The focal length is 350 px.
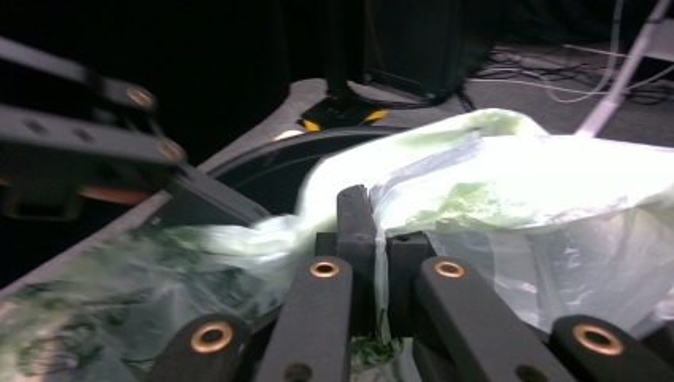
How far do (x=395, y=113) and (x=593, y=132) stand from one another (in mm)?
869

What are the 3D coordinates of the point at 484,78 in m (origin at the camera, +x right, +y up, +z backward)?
(0.816, 0.614, -1.896)

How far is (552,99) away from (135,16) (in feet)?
5.972

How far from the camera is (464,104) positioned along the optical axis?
175.5cm

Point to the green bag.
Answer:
(491,198)

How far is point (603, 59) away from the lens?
1.759 metres

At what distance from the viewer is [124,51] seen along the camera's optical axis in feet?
3.637

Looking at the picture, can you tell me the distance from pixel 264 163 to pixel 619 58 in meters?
2.058

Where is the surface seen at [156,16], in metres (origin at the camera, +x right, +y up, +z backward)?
(-0.598, 0.578, -1.142)

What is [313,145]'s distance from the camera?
0.226 m

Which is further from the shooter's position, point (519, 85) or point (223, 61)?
point (519, 85)

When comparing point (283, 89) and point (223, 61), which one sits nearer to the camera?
point (223, 61)

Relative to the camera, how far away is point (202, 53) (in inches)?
51.93

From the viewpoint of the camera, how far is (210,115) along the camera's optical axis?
1465mm

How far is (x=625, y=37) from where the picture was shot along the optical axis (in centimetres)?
155.4

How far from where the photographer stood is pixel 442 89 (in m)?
1.700

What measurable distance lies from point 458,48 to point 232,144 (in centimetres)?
112.9
